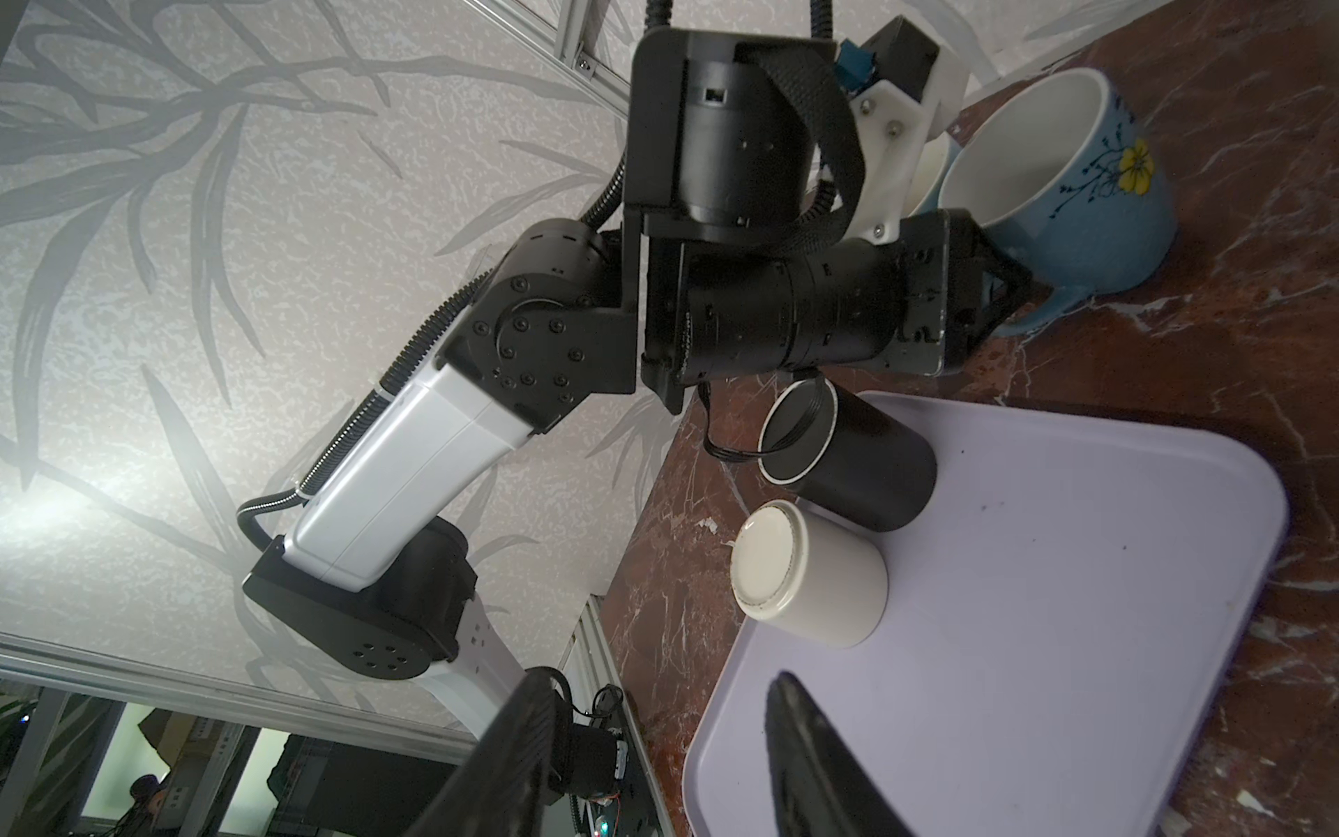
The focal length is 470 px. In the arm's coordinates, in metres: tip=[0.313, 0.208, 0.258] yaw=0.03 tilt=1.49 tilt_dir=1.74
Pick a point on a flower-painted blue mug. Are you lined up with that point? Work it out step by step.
Flower-painted blue mug: at (1057, 178)
Spot straight below the gripper: below the picture
Error right in the picture ~ 0.149 m
Error up in the picture ~ 0.196 m
Picture right, in the arm's axes = (cos(yaw), sin(yaw)) = (cos(0.03), sin(0.03)) = (1.000, 0.030)
Picture up, in the arm's axes = (-sin(yaw), cos(yaw)) = (-0.030, 1.000)
Move = error right * picture right + error up * picture up = 0.149 * (1.000, 0.030) + 0.196 * (-0.030, 1.000) = (0.143, 0.200) m
Target = tip + move = (0.313, 0.208) + (0.143, 0.200) = (0.456, 0.408) m
Length of the move = sqrt(0.143**2 + 0.200**2) = 0.246 m
Lined up (within 0.02 m)? 0.246 >= 0.02, so no
